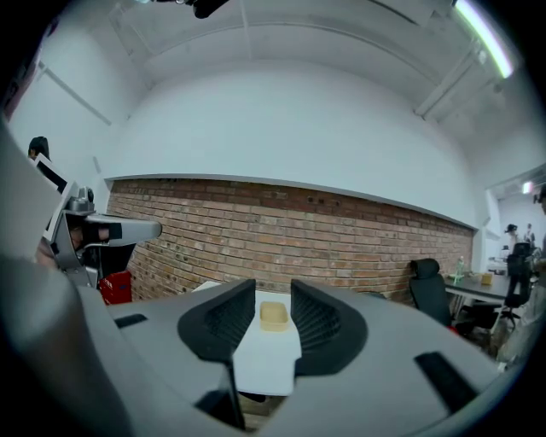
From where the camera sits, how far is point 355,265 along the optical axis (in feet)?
2.451

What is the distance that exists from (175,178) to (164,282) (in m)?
0.830

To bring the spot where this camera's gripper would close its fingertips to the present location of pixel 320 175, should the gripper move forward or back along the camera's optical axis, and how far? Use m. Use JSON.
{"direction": "forward", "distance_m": 0.589}

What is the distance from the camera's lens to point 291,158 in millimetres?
714

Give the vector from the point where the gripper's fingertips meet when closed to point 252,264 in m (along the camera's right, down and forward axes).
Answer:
(-0.116, 0.242, 0.666)

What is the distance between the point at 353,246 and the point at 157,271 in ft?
4.857

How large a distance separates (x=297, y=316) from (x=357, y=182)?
82.6cm

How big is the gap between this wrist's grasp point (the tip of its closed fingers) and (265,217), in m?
0.709

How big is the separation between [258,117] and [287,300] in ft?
3.898

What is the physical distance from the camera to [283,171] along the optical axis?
0.704 meters

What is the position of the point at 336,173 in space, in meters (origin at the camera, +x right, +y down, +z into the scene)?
(0.379, -0.258, 0.696)

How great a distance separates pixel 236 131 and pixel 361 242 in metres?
1.131

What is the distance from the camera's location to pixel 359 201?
80.4 centimetres

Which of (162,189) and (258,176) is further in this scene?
(162,189)

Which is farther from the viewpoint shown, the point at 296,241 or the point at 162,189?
the point at 162,189

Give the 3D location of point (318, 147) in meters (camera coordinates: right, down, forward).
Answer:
(0.288, -0.437, 0.721)

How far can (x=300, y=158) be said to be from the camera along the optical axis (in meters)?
0.712

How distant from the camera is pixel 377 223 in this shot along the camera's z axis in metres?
0.780

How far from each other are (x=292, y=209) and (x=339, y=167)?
395mm

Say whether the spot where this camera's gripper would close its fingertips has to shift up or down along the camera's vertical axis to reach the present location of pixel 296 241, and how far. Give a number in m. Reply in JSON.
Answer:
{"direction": "down", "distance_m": 0.097}

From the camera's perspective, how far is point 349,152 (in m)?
0.714

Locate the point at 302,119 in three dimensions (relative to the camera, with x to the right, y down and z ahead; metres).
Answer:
(0.207, -0.681, 0.754)

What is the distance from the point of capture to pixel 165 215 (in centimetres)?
83.9

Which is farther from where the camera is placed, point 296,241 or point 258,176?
point 296,241

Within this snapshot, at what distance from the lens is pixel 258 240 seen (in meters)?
0.793
